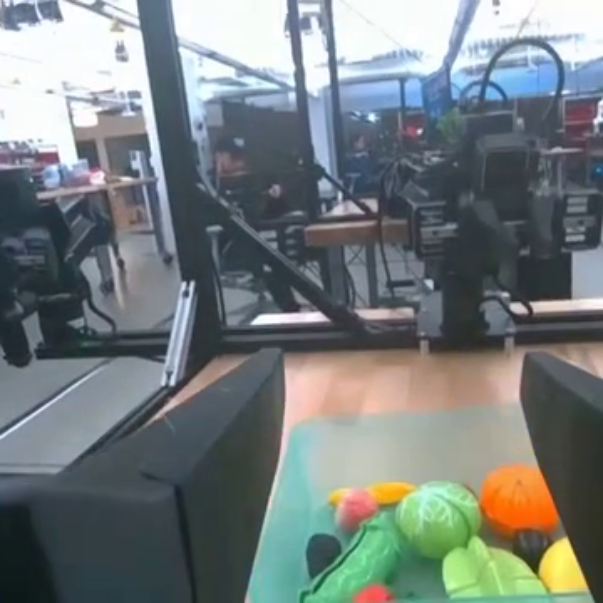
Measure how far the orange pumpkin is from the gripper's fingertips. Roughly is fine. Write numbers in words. two hundred eighty-four millimetres
